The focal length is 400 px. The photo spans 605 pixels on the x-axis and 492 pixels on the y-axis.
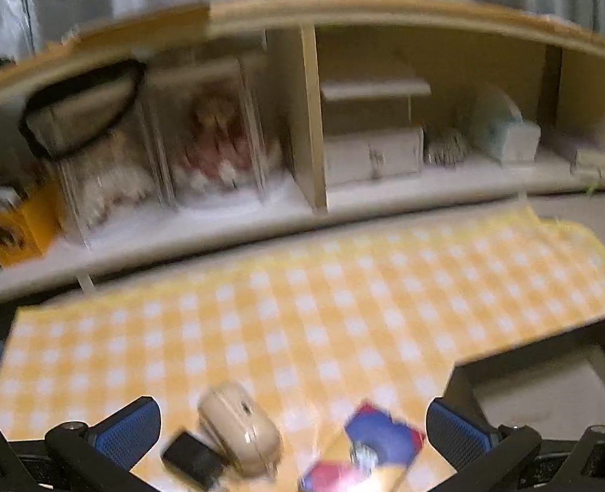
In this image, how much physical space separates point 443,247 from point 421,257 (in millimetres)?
37

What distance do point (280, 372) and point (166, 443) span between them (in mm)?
118

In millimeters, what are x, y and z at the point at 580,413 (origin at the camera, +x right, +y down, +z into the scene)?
(265, 145, 289)

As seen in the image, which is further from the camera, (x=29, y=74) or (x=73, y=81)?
(x=73, y=81)

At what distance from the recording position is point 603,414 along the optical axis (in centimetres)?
28.3

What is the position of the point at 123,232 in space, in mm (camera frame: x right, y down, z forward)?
(-259, -26, 551)

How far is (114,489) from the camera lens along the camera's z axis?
0.061 m

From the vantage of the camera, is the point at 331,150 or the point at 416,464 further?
the point at 331,150

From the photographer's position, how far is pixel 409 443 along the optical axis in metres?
0.271

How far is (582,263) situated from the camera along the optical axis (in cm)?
44.1

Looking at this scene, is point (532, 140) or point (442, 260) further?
point (532, 140)

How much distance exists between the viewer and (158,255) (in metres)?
0.523

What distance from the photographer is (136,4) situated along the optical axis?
0.582 meters

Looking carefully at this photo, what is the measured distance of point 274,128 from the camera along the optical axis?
1.873ft

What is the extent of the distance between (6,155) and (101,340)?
504 millimetres

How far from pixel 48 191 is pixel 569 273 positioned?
2.492 feet

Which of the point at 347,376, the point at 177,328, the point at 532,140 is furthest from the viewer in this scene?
the point at 532,140

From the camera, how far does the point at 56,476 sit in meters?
0.074

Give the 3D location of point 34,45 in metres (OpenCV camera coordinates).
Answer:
(-0.522, -0.428, 0.606)

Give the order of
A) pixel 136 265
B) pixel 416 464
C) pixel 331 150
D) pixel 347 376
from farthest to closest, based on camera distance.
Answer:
pixel 331 150 → pixel 136 265 → pixel 347 376 → pixel 416 464

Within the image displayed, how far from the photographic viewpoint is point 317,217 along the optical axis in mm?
549

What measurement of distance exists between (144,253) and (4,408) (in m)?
0.280

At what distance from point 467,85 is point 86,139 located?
0.712m
